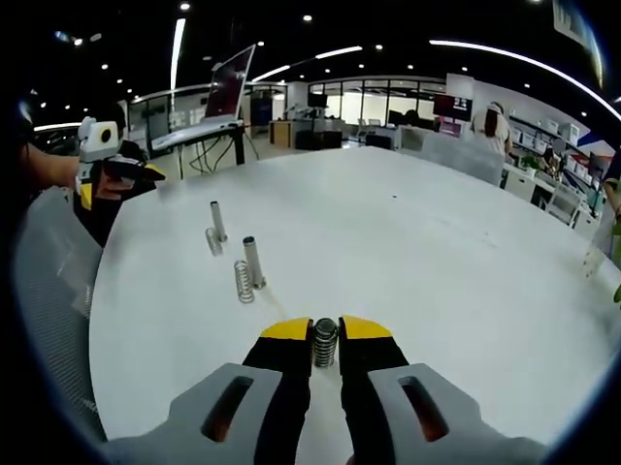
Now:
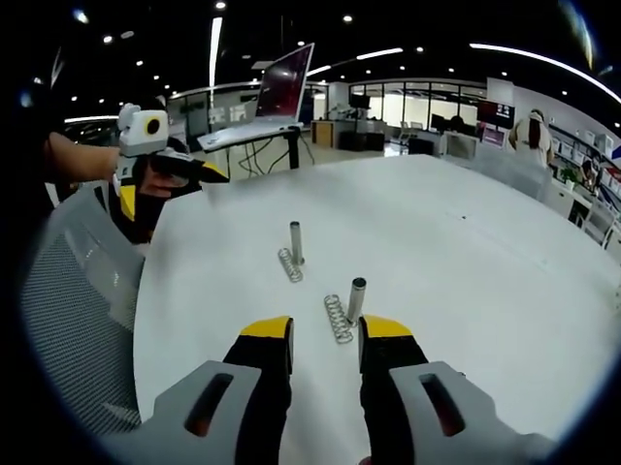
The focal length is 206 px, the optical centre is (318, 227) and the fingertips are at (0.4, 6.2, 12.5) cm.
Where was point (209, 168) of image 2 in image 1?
[151, 168]
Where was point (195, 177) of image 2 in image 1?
[141, 179]
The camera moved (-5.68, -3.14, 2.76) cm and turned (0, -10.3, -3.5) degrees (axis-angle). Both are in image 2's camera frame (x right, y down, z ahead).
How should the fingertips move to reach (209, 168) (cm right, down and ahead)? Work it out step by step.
Same point in image 1: (151, 168)
Lens distortion: too large to triangulate
Estimated depth ≈ 26.1 cm
Right of the camera ≈ -15.9 cm
Down from the camera ≈ -8.7 cm
From the fingertips = (right, down, depth) - fingertips = (-15.9, -8.7, 26.1) - (0.4, 6.2, 12.5) = (-16.3, -14.9, 13.6) cm
Is that point where the fingertips would close? no
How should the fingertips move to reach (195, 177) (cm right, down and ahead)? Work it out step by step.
Same point in image 1: (141, 179)
Lens distortion: too large to triangulate
Estimated depth ≈ 25.7 cm
Right of the camera ≈ -18.0 cm
Down from the camera ≈ -7.3 cm
From the fingertips = (right, down, depth) - fingertips = (-18.0, -7.3, 25.7) - (0.4, 6.2, 12.5) = (-18.4, -13.5, 13.2) cm
Is that point where the fingertips would close? no
